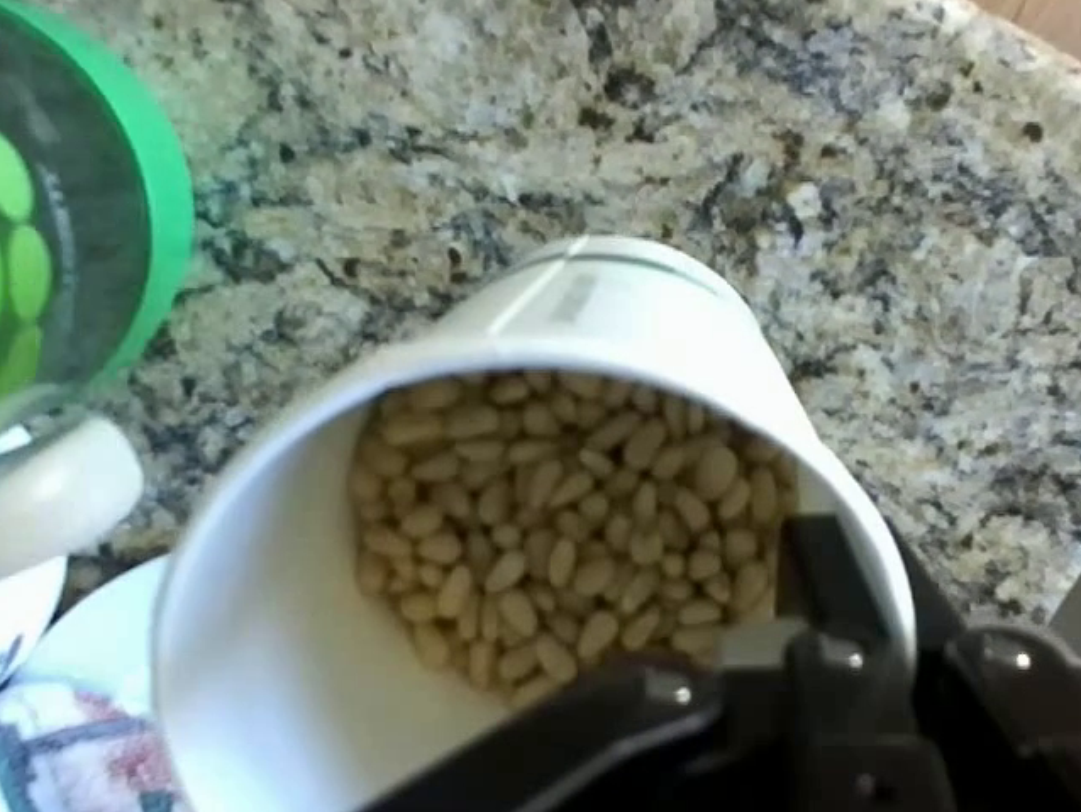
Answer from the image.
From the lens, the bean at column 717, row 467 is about 0.200 m away.
